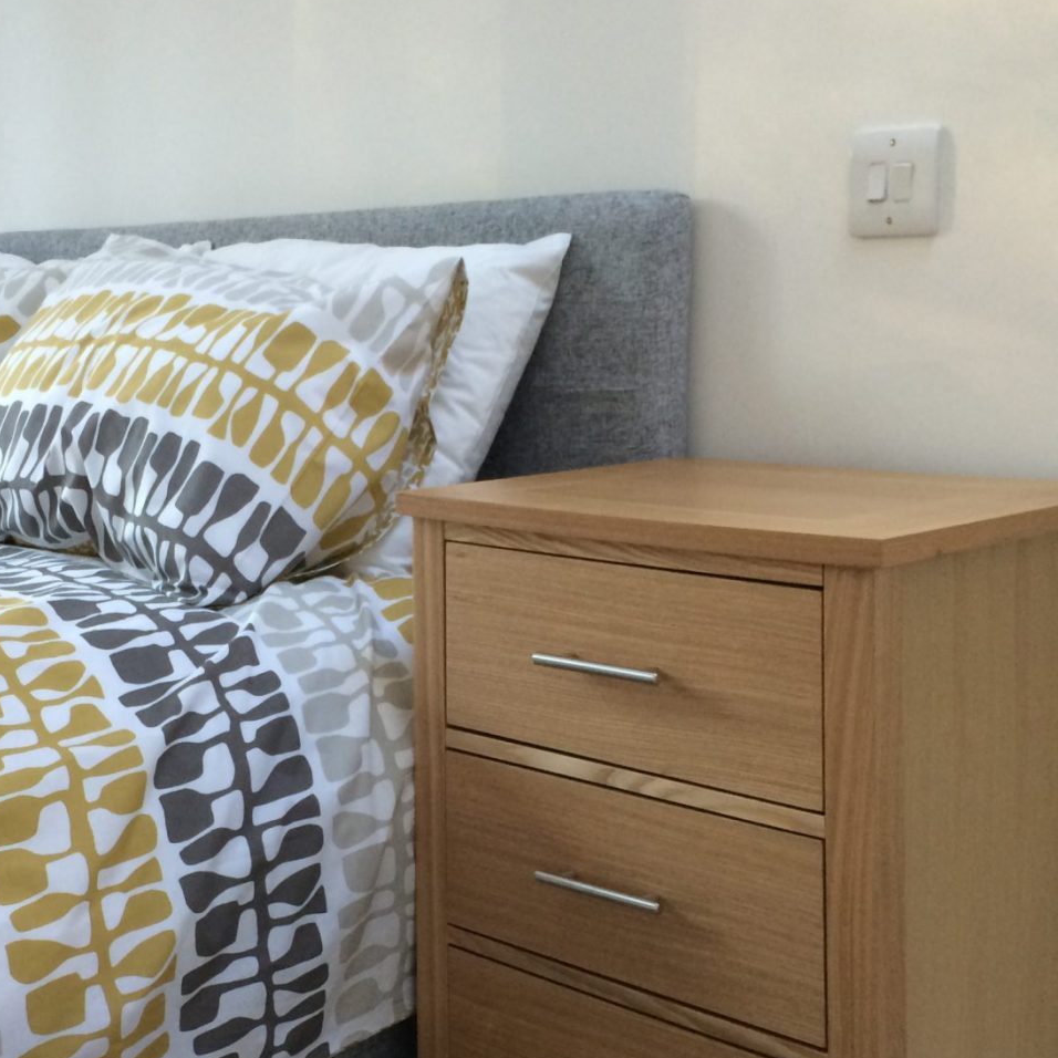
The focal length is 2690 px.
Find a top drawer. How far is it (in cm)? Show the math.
Location: (655, 630)
Endpoints: (445, 614), (820, 714)
Size in the image = sqrt((820 - 445)^2 + (714 - 614)^2) = 388 px
Physical size ≈ 30.2 cm
Depth = focal length * physical size / size in the image = 2690 * 30.2 / 388 = 209.4 cm
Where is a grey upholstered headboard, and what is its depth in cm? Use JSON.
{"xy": [585, 328], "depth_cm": 255.7}
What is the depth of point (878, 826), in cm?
196.9
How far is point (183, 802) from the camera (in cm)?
216.4
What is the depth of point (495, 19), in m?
2.683
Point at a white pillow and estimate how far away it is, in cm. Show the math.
Location: (472, 355)
Endpoints: (412, 250), (480, 464)
Size in the image = sqrt((480 - 412)^2 + (464 - 250)^2) = 225 px
Physical size ≈ 21.3 cm
Depth = focal length * physical size / size in the image = 2690 * 21.3 / 225 = 254.7 cm
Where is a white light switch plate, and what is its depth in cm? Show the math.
Location: (895, 180)
Endpoints: (884, 236), (906, 125)
Size in the image = sqrt((906 - 884)^2 + (236 - 125)^2) = 113 px
Physical size ≈ 9.9 cm
Depth = focal length * physical size / size in the image = 2690 * 9.9 / 113 = 235.7 cm
